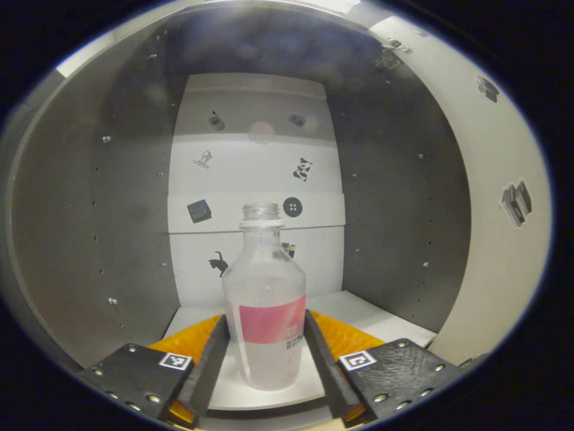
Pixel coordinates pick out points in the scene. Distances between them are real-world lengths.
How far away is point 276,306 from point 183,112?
457 mm

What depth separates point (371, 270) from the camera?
323mm

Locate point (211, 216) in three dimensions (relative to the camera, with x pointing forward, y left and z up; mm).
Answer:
(334, 139, -3)

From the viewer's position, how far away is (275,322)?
0.098m

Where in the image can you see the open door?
(500, 239)

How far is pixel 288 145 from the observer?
388 millimetres

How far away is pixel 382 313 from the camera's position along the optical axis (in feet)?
0.864

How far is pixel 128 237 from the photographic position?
155 millimetres

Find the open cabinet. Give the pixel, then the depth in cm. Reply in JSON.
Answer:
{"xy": [363, 314], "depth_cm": 27.7}

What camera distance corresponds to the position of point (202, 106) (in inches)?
13.53

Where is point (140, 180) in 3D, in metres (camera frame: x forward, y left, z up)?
(0.189, 0.186, 0.053)

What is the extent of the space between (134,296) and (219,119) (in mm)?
405

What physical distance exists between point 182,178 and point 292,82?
41.9 centimetres

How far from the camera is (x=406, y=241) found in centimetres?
24.9

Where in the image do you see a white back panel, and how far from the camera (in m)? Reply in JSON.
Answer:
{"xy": [255, 173], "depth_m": 0.364}

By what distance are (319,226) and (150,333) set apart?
1.200 ft

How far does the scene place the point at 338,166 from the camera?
41.4 cm

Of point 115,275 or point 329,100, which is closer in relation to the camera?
point 115,275

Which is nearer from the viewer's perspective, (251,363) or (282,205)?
(251,363)

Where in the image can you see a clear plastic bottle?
[267,287]

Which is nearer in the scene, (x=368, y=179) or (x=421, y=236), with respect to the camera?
(x=421, y=236)
